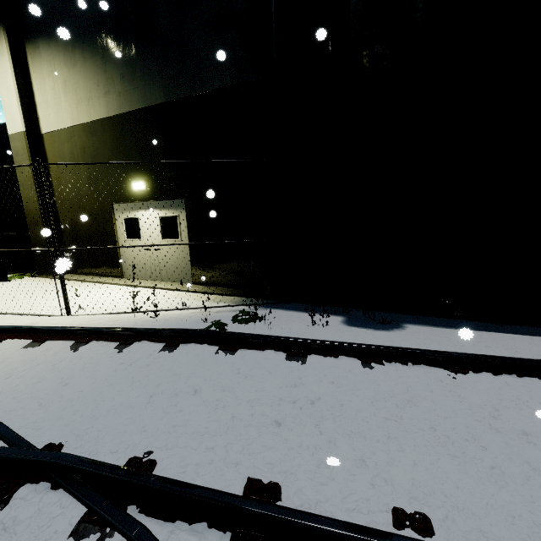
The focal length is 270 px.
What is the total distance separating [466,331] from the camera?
100 inches

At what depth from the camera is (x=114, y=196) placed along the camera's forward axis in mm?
8633

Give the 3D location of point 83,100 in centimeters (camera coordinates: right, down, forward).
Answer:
(-578, -526, 835)

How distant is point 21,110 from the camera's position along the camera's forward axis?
892cm

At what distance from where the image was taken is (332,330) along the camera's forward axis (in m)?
4.19

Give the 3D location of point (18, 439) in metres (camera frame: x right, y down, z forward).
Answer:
(-1.99, 1.33, 2.14)

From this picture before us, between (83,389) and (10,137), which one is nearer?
(83,389)

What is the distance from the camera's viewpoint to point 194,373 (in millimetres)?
3137

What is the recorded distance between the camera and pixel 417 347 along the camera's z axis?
351cm

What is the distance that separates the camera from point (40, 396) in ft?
9.24

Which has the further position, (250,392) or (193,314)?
(193,314)

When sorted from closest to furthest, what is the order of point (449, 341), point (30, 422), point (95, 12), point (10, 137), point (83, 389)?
point (30, 422), point (83, 389), point (449, 341), point (95, 12), point (10, 137)

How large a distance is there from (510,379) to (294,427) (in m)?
2.41

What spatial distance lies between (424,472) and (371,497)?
454mm

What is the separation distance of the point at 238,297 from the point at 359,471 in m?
5.27

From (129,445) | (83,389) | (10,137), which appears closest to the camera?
(129,445)

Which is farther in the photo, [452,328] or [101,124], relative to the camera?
[101,124]

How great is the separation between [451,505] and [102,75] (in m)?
11.2

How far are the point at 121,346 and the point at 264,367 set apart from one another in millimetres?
2129

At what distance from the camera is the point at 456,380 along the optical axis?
2865 millimetres

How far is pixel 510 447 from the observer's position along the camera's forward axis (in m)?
2.05

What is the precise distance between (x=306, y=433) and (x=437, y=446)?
994 mm

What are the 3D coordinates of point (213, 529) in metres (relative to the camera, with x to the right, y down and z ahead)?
(-0.32, 1.47, 1.54)
